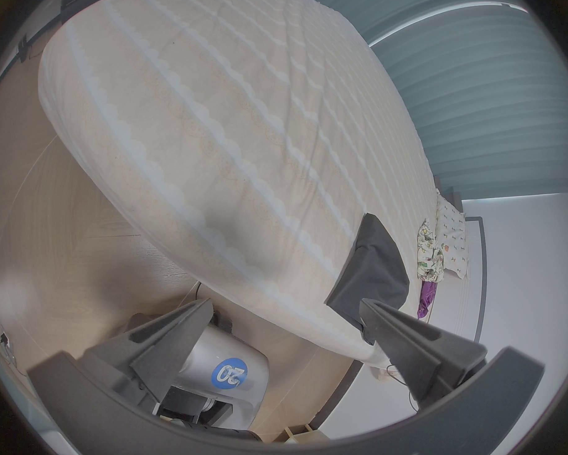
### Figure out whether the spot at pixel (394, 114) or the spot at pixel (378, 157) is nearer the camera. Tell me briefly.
the spot at pixel (378, 157)

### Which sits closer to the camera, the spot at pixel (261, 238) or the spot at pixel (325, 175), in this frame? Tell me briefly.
It looks like the spot at pixel (261, 238) is nearer.

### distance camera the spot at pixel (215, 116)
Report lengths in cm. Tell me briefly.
Maybe 14.5 centimeters.

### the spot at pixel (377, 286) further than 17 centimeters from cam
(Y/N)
Y

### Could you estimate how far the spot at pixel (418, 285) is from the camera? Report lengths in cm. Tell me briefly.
61.0 centimeters, roughly.

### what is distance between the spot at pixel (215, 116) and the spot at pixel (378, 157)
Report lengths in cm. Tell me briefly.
The distance is about 38.9 centimeters.

